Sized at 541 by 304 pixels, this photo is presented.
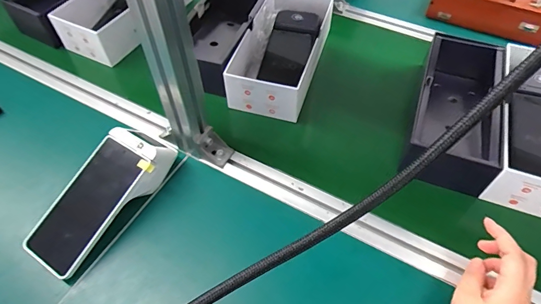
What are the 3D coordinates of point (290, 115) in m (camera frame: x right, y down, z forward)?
(0.032, -0.058, 0.573)

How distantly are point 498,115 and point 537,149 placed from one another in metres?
0.088

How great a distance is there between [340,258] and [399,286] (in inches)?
2.83

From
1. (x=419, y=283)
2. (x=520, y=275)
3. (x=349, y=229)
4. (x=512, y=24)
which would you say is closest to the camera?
(x=520, y=275)

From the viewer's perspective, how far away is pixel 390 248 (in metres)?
0.461

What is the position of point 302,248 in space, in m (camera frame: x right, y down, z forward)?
(0.013, 0.038, 0.145)

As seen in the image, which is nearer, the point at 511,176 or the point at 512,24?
the point at 511,176

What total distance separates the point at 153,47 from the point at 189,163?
193mm

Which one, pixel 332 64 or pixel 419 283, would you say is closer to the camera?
pixel 419 283

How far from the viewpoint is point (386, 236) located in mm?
470

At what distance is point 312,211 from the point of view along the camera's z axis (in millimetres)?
479

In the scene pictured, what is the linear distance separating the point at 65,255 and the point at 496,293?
0.463 metres

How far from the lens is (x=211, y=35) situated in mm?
678

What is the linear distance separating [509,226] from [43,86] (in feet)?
2.441

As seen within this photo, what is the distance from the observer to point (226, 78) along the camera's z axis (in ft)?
1.774

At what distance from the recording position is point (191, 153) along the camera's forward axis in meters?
0.547

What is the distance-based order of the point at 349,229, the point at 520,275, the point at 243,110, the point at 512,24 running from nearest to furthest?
the point at 520,275 < the point at 349,229 < the point at 243,110 < the point at 512,24

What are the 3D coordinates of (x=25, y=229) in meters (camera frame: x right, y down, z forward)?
(-0.313, 0.098, 0.464)

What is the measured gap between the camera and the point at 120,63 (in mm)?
684

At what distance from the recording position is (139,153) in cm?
46.8

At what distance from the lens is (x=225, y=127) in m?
0.641

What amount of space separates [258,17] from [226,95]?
0.535 ft

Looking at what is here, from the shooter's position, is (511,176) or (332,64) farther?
(332,64)
